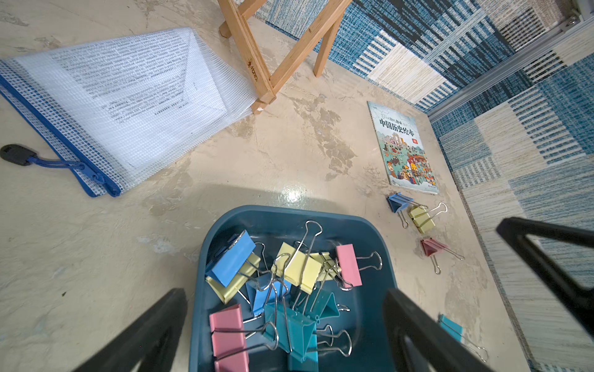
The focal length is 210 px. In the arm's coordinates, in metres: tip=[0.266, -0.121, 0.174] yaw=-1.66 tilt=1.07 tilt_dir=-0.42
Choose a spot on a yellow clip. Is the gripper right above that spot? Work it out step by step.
Yellow clip: at (312, 267)
Spot straight below the gripper: (211, 302)
Offset right in the picture ~ 0.094 m
Offset up in the picture ~ 0.031 m
Picture right, in the arm's axes = (cos(yaw), sin(yaw)) = (cos(-1.66), sin(-1.66)) = (-0.089, -0.996)
Picture up, in the arm's axes = (-sin(yaw), cos(yaw)) = (0.996, -0.089)
Move = offset right * picture right + offset up * picture up = 0.094 * (-0.089, -0.996) + 0.031 * (0.996, -0.089) = (0.023, -0.096) m
Target = tip + move = (0.266, -0.121) + (0.023, -0.096) = (0.289, -0.217) m
Length of the move = sqrt(0.023**2 + (-0.096)**2) = 0.099 m
Lined up (within 0.02 m)? 0.099 >= 0.02, so no
